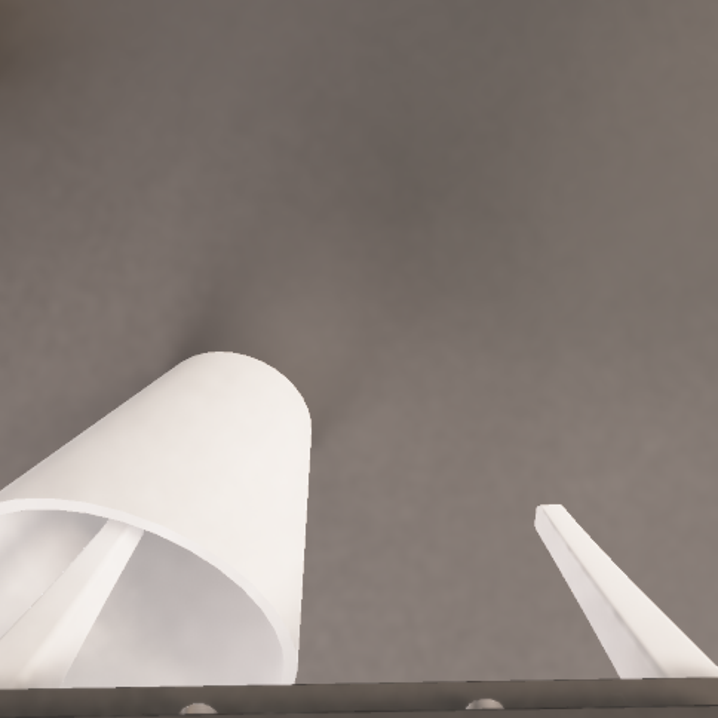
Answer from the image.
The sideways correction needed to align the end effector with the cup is 1.3 in left.
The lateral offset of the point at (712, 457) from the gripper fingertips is 5.0 in right.
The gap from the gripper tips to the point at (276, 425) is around 1.7 in.
